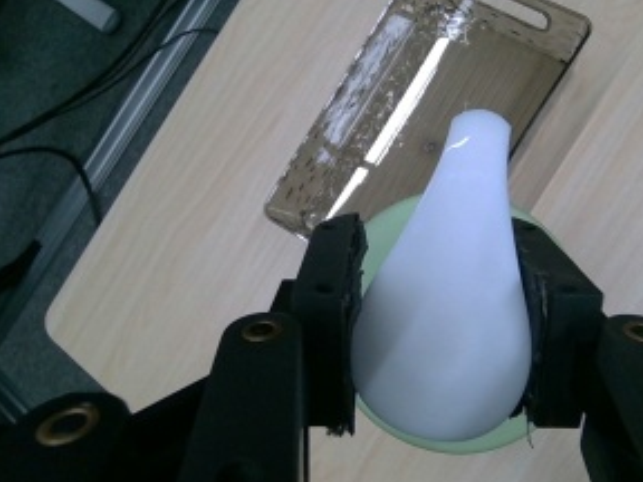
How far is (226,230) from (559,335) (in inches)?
18.21

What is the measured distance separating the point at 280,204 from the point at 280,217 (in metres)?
0.013

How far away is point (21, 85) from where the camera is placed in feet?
4.877

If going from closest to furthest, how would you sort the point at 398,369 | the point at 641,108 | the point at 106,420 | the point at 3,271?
the point at 106,420, the point at 398,369, the point at 641,108, the point at 3,271

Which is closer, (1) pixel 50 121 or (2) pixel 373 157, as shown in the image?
(2) pixel 373 157

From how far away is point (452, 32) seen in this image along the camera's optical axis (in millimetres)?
448

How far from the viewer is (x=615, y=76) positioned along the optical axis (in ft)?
1.297

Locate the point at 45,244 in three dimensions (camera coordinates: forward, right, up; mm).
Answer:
(1406, -739, -8)

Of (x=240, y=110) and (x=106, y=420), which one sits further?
(x=240, y=110)

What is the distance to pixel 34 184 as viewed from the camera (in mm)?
1442

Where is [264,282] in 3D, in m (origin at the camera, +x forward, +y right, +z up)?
(0.497, -0.055, -0.041)

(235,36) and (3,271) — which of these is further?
(3,271)

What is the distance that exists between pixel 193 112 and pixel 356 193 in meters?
0.208

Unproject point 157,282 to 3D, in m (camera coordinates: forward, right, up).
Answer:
(0.540, -0.172, -0.043)

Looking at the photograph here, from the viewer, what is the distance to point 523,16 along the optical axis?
0.392 metres

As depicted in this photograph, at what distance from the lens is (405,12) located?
421 mm

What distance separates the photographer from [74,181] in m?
1.393

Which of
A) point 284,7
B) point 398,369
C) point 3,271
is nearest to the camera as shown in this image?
point 398,369

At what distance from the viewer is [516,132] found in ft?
1.383

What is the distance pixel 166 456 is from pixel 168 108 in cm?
135.7

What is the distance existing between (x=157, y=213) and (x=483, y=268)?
1.659 feet

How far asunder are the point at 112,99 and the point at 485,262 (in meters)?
1.467

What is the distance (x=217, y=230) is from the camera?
52.0 centimetres
